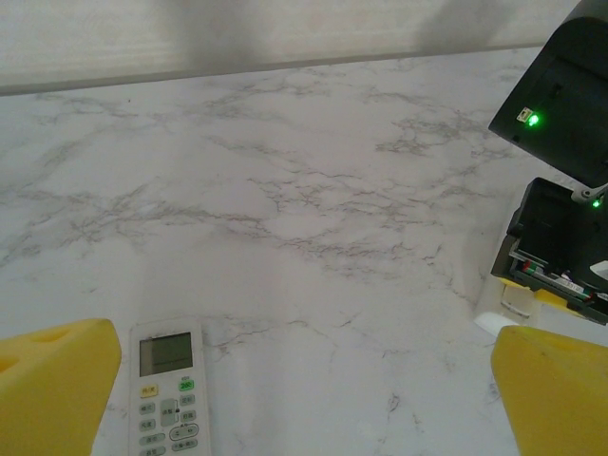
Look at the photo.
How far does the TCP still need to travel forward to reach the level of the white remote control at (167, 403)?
9.4 centimetres.
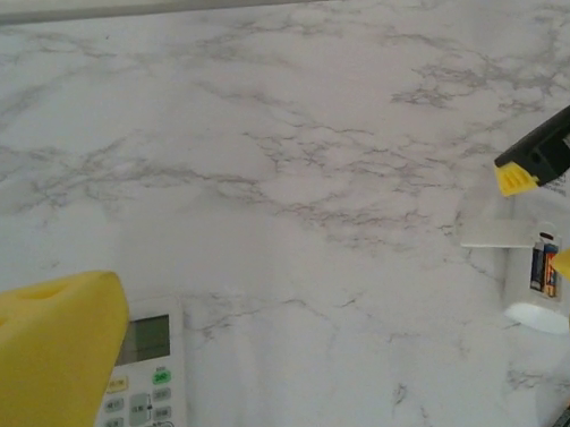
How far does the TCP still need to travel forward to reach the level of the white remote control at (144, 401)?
9.1 centimetres.
